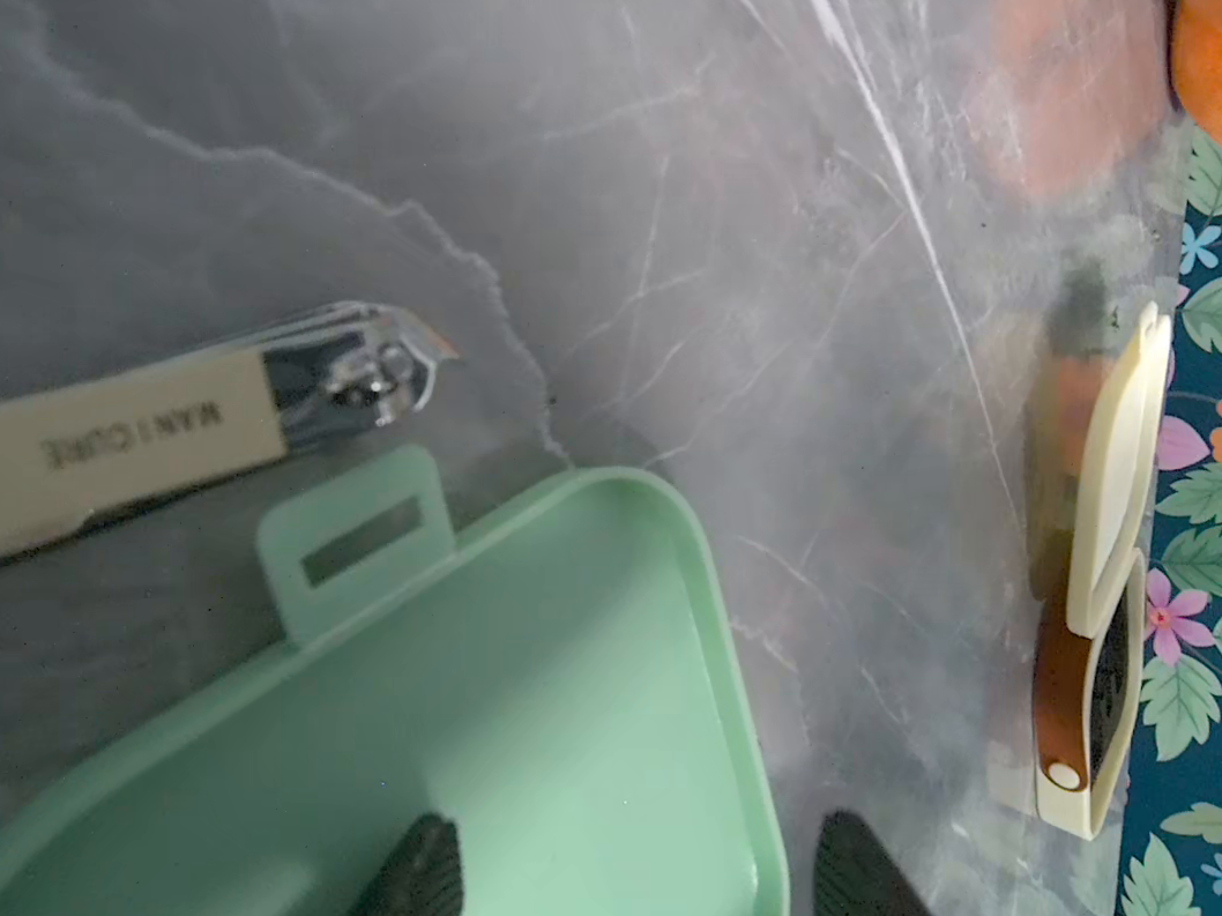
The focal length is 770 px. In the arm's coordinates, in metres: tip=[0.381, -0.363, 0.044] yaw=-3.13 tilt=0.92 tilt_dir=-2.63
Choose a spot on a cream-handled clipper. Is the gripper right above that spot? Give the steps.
Cream-handled clipper: at (58, 459)
Spot straight below the gripper: (514, 776)
Gap right in the picture ≈ -0.051 m
Gap up in the picture ≈ 0.049 m
Picture right, in the arm's axes = (cos(yaw), sin(yaw)) = (cos(-3.13), sin(-3.13)) = (-1.000, -0.012)
Picture up, in the arm's axes = (-sin(yaw), cos(yaw)) = (0.012, -1.000)
Move = gap right * picture right + gap up * picture up = -0.051 * (-1.000, -0.012) + 0.049 * (0.012, -1.000) = (0.052, -0.048) m
New position = tip + move = (0.381, -0.363) + (0.052, -0.048) = (0.433, -0.411) m
Distance to move = sqrt(0.052^2 + (-0.048)^2) = 0.071 m
Lined up (within 0.02 m)? 0.071 >= 0.02, so no
